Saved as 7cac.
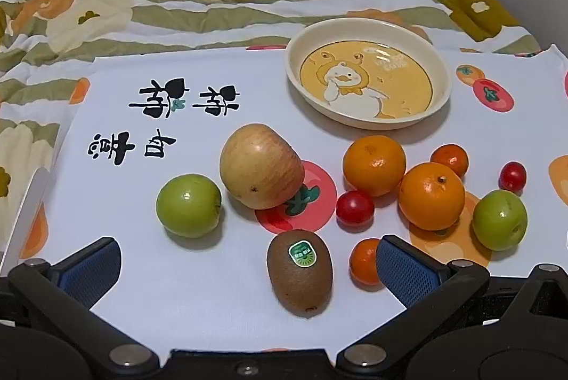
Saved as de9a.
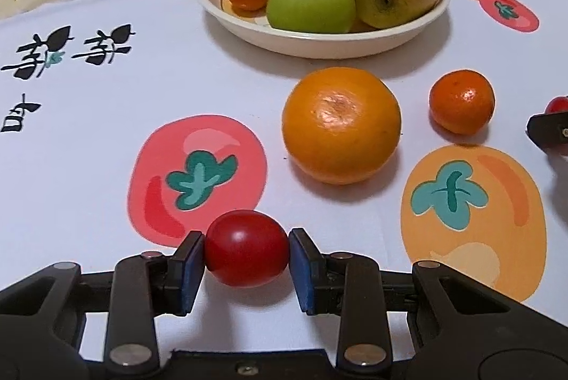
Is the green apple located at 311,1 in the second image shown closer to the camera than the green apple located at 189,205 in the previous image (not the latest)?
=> yep
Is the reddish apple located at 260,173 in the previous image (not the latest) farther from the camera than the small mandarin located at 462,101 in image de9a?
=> yep
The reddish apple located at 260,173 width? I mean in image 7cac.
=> 71 mm
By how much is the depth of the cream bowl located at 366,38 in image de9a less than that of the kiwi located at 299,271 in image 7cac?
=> 60 mm
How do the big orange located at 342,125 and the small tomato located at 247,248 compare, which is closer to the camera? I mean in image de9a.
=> the small tomato
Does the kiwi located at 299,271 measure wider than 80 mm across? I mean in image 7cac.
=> nope
